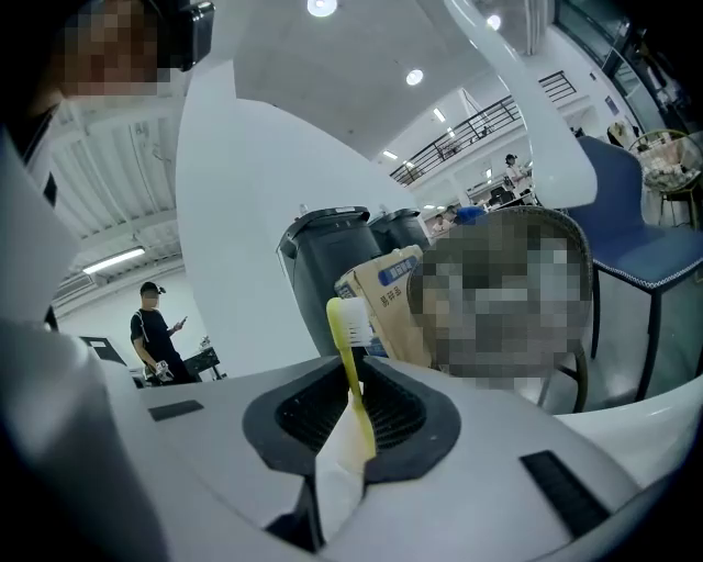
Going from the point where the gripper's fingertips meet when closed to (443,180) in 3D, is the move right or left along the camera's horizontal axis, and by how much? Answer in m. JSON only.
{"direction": "right", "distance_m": 2.730}

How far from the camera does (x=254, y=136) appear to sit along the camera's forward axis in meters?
1.457

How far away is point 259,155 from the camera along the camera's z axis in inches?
57.21

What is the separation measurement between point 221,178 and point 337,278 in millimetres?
606

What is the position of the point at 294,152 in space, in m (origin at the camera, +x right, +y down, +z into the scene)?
(-0.750, -1.626, 1.774)

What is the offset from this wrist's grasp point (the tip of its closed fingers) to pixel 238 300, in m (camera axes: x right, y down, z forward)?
(-0.274, 0.002, 0.254)

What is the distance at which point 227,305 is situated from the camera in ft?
1.121

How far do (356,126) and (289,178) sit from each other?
12.250ft

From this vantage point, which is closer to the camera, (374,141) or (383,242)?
(383,242)

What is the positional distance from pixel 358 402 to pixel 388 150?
251.24 inches

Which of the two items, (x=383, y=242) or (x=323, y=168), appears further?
(x=323, y=168)

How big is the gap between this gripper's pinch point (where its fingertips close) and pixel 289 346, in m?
0.372

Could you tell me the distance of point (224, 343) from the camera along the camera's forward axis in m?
0.316

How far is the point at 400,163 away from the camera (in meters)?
5.008

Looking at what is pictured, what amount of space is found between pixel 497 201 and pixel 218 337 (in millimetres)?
4083

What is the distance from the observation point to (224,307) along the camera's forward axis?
0.335m

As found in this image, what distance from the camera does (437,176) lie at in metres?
4.306

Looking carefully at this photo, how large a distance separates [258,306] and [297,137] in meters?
2.588

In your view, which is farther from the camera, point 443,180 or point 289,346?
point 443,180

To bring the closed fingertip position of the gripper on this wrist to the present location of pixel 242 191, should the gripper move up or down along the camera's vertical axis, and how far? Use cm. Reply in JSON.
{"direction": "up", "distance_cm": 31.5}

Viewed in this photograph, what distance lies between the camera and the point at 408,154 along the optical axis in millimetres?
4739

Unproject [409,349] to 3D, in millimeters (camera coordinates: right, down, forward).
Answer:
(234, 300, 645)

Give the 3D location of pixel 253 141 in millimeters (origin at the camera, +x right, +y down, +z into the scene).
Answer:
(-1169, -1606, 1437)

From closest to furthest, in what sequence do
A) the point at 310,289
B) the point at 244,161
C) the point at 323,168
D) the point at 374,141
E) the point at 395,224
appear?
the point at 244,161 < the point at 310,289 < the point at 395,224 < the point at 323,168 < the point at 374,141

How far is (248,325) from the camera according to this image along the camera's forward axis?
1.189 ft

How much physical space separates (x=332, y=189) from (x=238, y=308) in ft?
6.807

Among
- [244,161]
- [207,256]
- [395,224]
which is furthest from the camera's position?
[395,224]
